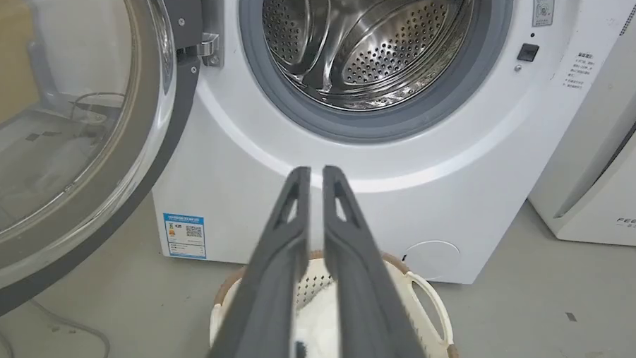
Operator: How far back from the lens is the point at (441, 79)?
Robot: Roughly 0.491 m from the viewpoint.
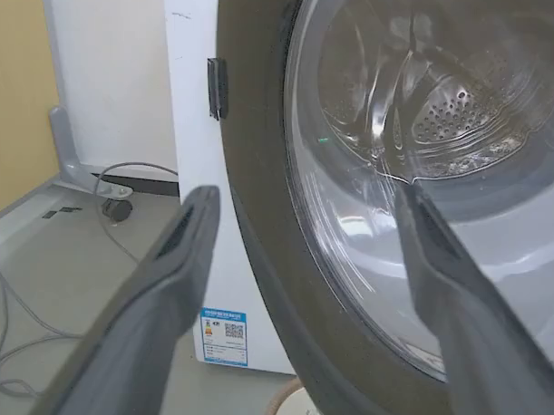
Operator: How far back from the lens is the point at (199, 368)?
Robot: Roughly 0.747 m from the viewpoint.
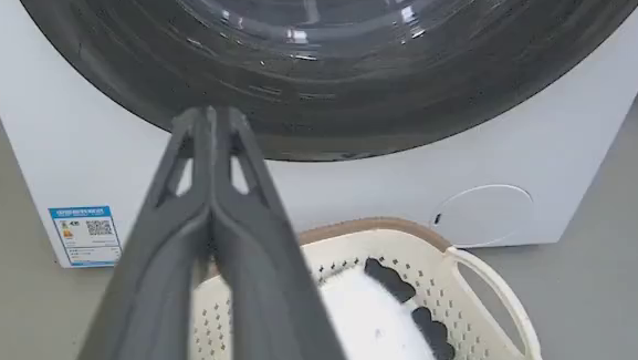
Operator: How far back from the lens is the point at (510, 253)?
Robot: Roughly 0.751 m from the viewpoint.
